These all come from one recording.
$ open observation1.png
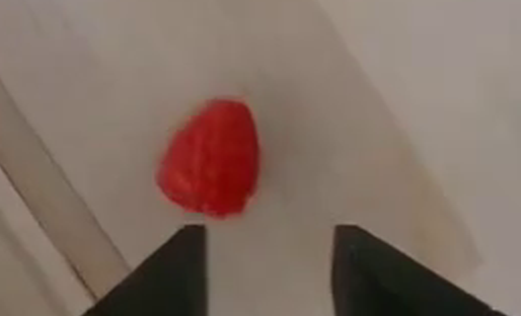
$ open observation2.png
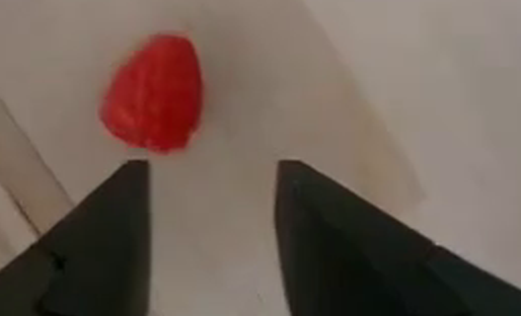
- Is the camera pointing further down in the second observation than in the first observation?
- Yes
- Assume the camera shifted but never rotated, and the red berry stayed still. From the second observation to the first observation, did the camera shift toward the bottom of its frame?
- No
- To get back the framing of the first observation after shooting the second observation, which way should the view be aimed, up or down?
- Up
